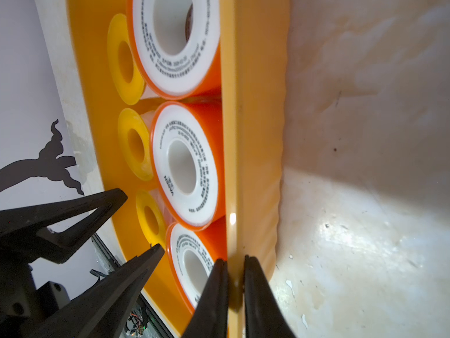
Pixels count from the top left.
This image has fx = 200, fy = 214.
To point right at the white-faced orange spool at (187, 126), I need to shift three centimetres to the left and six centimetres up.
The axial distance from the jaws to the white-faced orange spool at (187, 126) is four centimetres.
